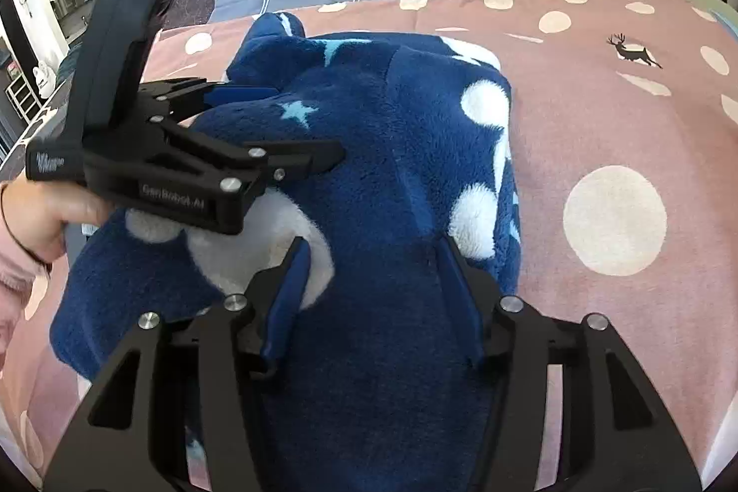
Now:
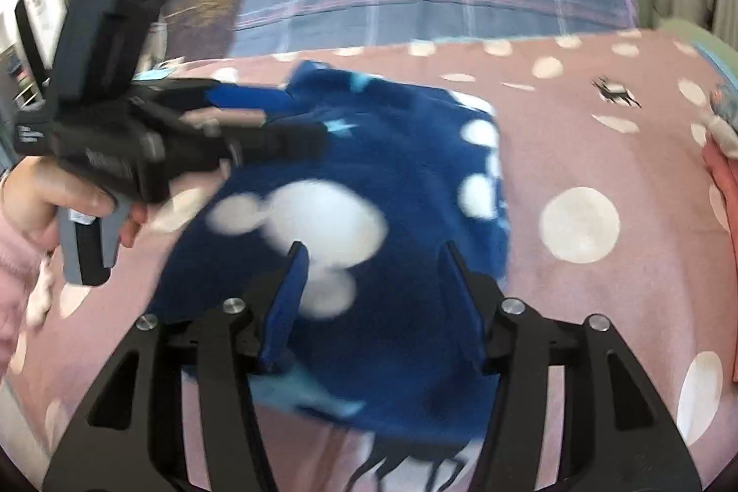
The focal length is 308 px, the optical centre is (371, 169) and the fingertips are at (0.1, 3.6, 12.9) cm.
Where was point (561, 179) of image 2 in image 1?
[589, 153]
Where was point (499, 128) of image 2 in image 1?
[505, 84]
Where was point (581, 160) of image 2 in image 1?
[606, 128]
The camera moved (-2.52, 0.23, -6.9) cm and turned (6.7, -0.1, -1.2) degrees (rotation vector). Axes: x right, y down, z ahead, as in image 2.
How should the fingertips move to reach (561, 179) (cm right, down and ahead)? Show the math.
Same point in image 1: (589, 153)
Lens distortion: too large to triangulate
Estimated depth ≈ 23.6 cm
Right of the camera ≈ 17.0 cm
Down from the camera ≈ 0.9 cm
Offset = (right, down, depth) − fingertips = (17.0, 0.9, 23.6) − (0.1, 3.6, 12.9) = (16.9, -2.7, 10.7) cm
Between the fingers? no
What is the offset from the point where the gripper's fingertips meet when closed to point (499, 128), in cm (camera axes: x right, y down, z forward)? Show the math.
Same point in image 1: (505, 84)
Lens distortion: too large to triangulate
Estimated depth ≈ 31.7 cm
Right of the camera ≈ 14.1 cm
Down from the camera ≈ -4.5 cm
Offset = (right, down, depth) − fingertips = (14.1, -4.5, 31.7) − (0.1, 3.6, 12.9) = (14.0, -8.1, 18.8) cm
Between the fingers? no
